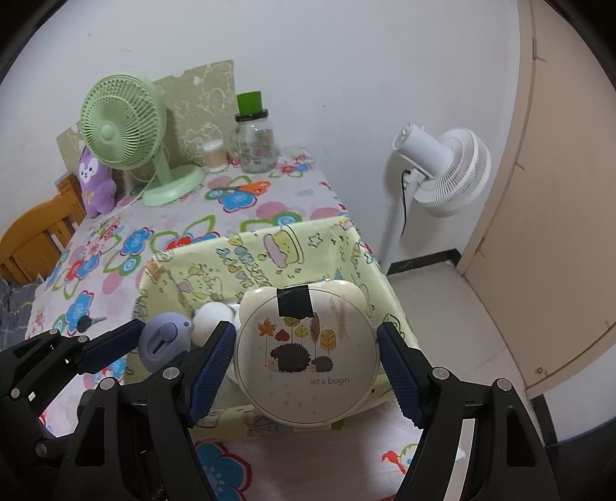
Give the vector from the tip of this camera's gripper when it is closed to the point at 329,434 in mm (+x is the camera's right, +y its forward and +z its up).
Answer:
(20, 41, -114)

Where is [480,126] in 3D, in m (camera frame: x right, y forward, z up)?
(0.671, 0.609, 0.529)

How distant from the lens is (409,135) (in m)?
0.487

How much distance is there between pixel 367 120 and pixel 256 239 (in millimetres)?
594

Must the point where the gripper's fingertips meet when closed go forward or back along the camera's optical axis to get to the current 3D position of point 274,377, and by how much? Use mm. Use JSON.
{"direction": "back", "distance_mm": 26}

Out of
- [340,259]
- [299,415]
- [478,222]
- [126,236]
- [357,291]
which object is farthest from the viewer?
[478,222]

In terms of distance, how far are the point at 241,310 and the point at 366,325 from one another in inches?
2.59

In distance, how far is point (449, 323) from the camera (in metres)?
0.981

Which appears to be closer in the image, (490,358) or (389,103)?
(389,103)

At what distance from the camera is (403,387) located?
0.253 ft

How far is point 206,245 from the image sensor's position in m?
0.199

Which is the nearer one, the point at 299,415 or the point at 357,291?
the point at 299,415

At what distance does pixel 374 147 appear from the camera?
65.5cm

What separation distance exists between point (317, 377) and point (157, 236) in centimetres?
40.4

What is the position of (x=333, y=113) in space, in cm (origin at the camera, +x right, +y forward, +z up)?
(7.5, 55.8, 41.7)

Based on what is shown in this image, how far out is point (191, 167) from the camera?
1.700ft

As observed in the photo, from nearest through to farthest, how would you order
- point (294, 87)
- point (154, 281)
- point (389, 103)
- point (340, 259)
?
point (154, 281)
point (340, 259)
point (294, 87)
point (389, 103)

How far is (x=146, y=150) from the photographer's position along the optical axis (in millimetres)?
344

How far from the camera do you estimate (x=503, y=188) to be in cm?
73.0

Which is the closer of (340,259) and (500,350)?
(340,259)

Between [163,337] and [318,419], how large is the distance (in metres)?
0.101

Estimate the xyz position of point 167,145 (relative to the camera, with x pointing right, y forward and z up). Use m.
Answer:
(-0.378, 0.506, 0.323)

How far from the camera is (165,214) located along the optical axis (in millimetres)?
422

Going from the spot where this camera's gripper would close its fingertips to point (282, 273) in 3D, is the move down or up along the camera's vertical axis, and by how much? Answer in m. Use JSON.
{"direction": "up", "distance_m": 0.027}

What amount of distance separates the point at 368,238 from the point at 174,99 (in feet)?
2.735

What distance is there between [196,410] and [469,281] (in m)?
1.413

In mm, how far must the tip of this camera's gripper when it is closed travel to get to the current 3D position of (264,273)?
115
